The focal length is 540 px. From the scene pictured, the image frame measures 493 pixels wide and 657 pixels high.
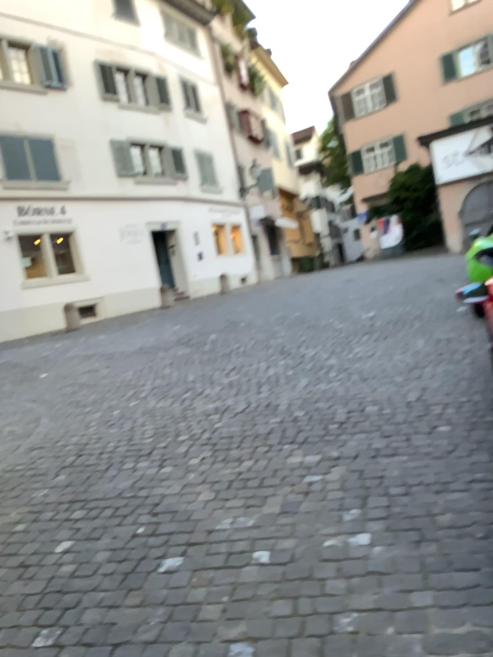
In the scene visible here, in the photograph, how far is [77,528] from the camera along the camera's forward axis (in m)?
3.00

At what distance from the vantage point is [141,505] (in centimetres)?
314

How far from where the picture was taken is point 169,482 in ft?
11.2

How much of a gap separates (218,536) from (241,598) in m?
0.51

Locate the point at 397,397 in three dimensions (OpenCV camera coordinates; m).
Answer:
(1.17, 0.59, 4.13)

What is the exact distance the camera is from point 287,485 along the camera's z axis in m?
3.03

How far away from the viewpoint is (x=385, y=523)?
2439mm

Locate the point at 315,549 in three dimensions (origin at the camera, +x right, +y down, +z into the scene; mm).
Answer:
(307, 994, 2348)

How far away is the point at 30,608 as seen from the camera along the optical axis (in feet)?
7.66

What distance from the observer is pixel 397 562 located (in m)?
2.15

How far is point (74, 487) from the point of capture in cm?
361

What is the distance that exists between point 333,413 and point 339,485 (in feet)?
3.98

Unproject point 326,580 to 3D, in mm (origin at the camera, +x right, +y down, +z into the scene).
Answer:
(319, 1021, 2125)

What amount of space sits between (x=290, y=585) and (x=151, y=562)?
0.73 m

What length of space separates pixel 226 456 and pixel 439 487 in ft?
4.85

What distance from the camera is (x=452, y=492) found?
261 cm
